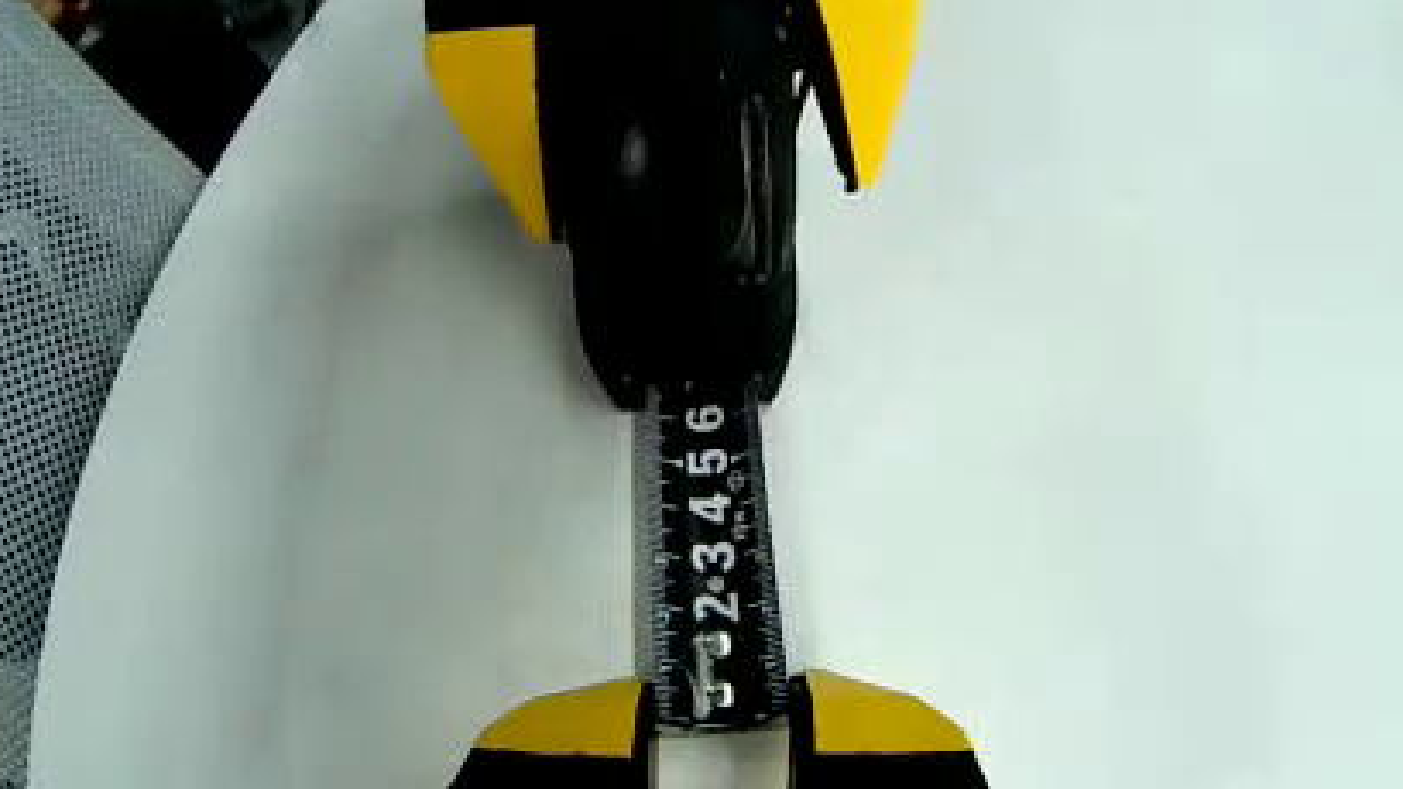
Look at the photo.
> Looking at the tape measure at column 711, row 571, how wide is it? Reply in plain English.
Something like 2.2 cm.
